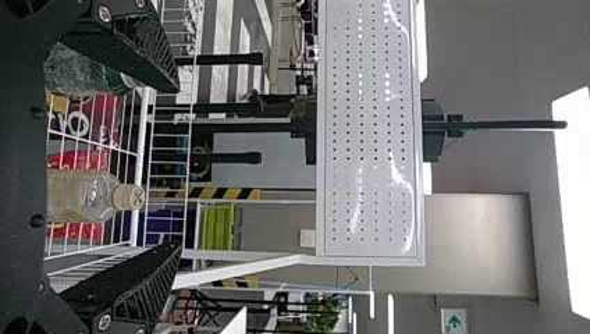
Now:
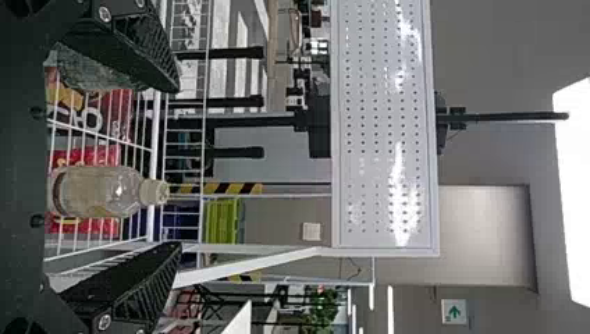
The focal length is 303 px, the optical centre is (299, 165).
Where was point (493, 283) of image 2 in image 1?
[492, 293]
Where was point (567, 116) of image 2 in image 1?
[565, 124]
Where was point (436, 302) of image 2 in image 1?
[436, 312]
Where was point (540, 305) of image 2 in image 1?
[541, 316]
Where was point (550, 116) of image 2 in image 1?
[548, 124]
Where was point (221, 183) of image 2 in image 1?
[219, 188]
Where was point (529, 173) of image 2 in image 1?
[529, 181]
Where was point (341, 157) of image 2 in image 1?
[326, 164]
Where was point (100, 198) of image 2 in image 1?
[73, 202]
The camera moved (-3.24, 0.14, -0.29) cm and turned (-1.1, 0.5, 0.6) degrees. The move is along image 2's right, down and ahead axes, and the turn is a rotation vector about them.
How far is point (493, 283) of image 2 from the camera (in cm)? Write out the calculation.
Same point in image 1: (492, 293)
Lens distortion: small
Corrected for the turn = (492, 293) rotated by (1.1, -0.5, -0.6) degrees = (488, 284)
Disparity in x = 488 - 493 = -5 px, too small to triangulate
Depth ≈ 201.2 cm
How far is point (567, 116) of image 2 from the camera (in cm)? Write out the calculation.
Same point in image 1: (565, 124)
Lens distortion: small
Corrected for the turn = (565, 124) rotated by (1.1, -0.5, -0.6) degrees = (561, 116)
Disparity in x = 561 - 567 = -6 px, too small to triangulate
Depth ≈ 138.5 cm
